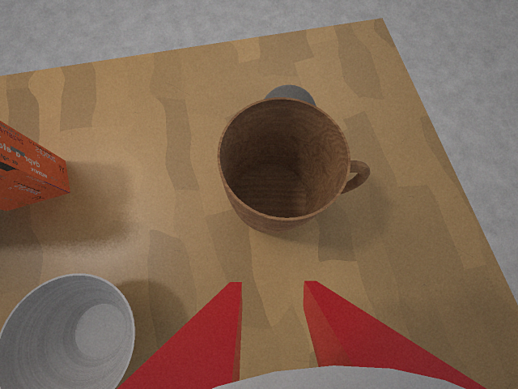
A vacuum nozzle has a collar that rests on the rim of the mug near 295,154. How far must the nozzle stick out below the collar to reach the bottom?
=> 0.113 meters
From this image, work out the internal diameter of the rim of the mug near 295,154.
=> 0.096 meters
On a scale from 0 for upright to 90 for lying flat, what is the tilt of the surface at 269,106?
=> 0°
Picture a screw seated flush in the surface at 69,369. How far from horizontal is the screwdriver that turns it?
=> 33°
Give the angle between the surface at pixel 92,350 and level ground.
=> 0°
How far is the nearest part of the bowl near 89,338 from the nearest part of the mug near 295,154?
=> 0.118 meters
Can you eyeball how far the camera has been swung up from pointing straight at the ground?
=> 17°
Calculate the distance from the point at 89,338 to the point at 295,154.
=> 0.277 meters
